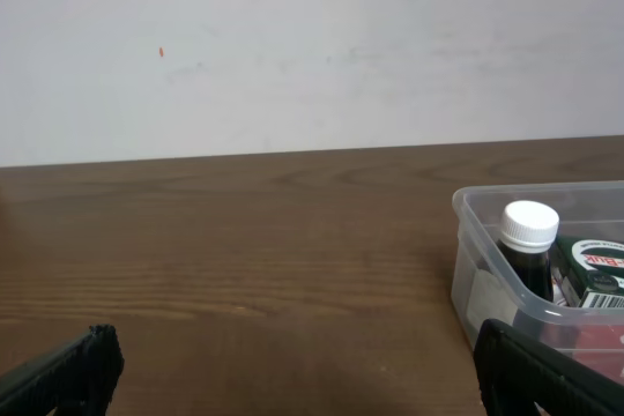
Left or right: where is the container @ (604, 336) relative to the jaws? right
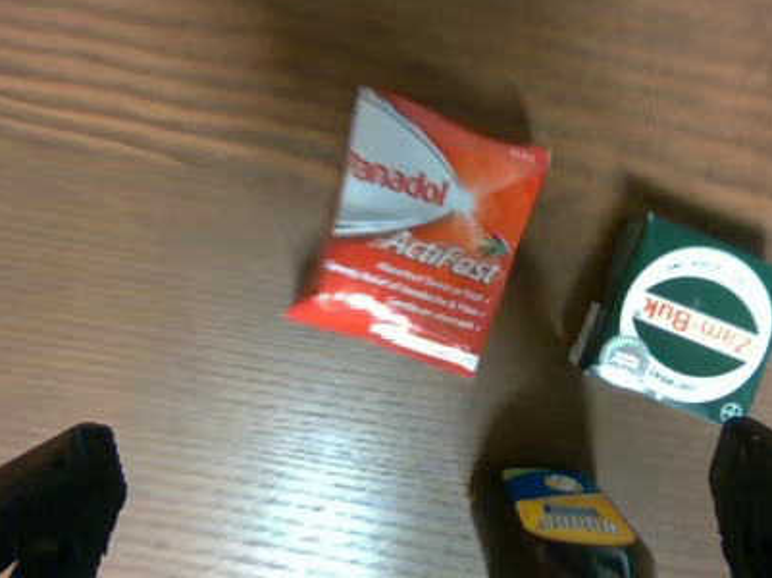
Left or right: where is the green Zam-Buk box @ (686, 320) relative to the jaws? right
